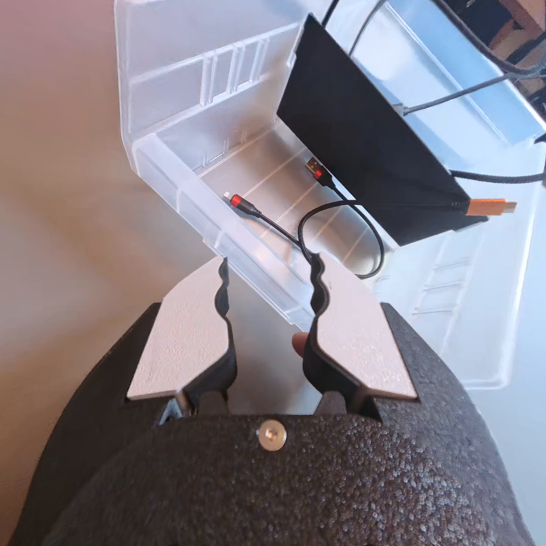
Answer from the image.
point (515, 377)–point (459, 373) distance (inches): 9.5
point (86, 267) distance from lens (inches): 5.6
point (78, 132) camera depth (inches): 6.4
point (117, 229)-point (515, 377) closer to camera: point (117, 229)
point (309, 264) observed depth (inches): 7.8
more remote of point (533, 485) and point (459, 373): point (533, 485)
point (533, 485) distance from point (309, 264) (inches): 12.3
